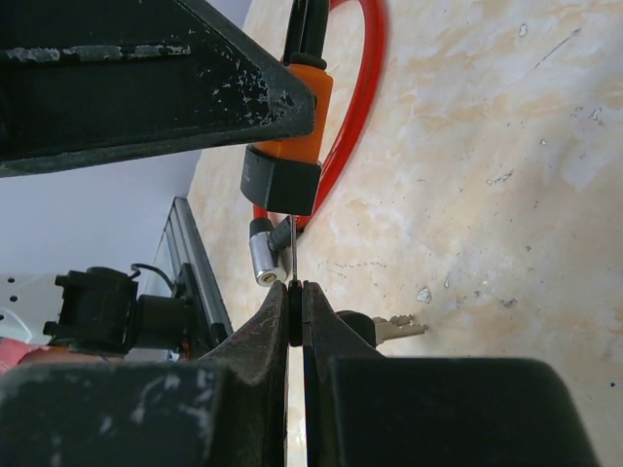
the spot at (x=93, y=281)-the spot at (x=496, y=110) closer to camera - the spot at (x=496, y=110)
distance between the spot at (x=93, y=281) and the spot at (x=445, y=266) - 36.0 centimetres
the spot at (x=366, y=283) z-depth - 22.6 centimetres
camera range to the spot at (x=445, y=266) - 18.1 centimetres
the spot at (x=339, y=323) distance from lens - 9.9 centimetres
